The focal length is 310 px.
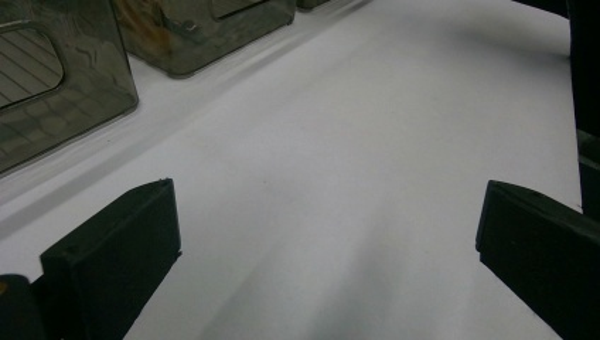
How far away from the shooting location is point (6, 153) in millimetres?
140

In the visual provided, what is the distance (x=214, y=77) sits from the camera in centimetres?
22.3

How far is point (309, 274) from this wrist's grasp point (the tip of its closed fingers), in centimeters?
4.6

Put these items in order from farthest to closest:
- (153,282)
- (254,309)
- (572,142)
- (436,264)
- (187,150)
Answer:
(572,142) → (187,150) → (436,264) → (254,309) → (153,282)

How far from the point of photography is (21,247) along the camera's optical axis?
4.93 inches

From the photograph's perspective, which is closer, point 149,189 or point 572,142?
point 149,189

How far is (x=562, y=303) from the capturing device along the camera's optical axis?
62 millimetres

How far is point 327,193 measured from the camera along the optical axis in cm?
16.9

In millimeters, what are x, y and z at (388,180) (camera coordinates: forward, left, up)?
(182, -52, -6)

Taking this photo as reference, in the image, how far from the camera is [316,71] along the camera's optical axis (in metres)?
0.249

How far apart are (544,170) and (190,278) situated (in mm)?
235

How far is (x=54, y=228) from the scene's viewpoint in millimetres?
132

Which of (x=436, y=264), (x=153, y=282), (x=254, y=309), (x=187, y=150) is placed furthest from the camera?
(x=187, y=150)

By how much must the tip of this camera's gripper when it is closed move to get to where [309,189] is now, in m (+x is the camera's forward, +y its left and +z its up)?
(0.055, 0.005, -0.003)

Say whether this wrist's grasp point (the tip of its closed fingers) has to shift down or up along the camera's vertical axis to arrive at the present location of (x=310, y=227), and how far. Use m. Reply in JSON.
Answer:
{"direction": "down", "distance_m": 0.021}

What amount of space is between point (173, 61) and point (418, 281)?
0.196 metres

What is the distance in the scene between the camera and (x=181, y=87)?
21.0cm

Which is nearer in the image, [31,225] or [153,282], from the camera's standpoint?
[153,282]

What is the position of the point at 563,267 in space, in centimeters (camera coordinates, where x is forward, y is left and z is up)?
(6.2, -5.3, -2.0)

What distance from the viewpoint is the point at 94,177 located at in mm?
152

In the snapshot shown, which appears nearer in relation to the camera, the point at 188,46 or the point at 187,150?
the point at 187,150

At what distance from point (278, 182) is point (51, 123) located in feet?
0.379

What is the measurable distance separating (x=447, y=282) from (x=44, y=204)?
7.49 inches

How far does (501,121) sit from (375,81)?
105 millimetres

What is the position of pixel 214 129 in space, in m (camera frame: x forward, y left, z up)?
(0.188, 0.052, 0.025)

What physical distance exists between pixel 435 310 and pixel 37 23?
0.206m

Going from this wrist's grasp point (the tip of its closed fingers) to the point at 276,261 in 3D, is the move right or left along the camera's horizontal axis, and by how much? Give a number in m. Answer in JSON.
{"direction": "left", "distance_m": 0.020}
